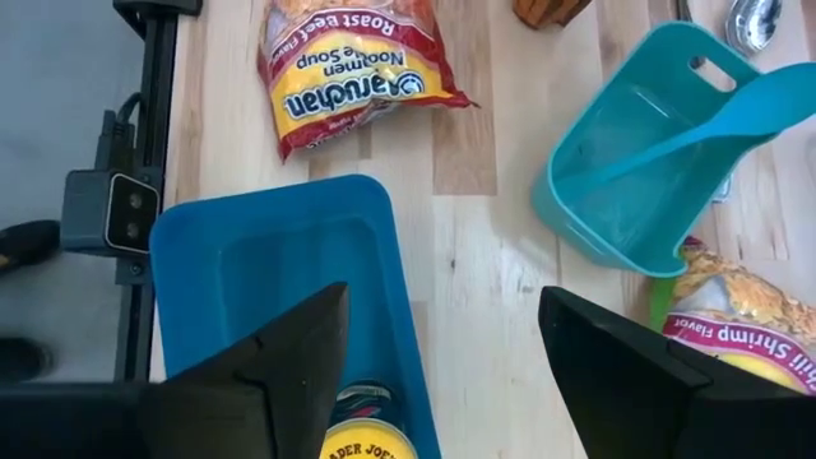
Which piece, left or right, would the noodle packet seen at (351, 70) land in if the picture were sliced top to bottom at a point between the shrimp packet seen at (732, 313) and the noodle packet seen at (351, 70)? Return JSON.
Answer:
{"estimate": "left"}
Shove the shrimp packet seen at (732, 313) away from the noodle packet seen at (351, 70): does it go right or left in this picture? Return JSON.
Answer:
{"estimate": "right"}
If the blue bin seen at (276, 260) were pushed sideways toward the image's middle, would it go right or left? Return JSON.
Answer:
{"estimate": "right"}
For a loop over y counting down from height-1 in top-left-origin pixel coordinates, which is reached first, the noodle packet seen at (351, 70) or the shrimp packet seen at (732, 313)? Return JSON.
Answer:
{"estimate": "the shrimp packet"}
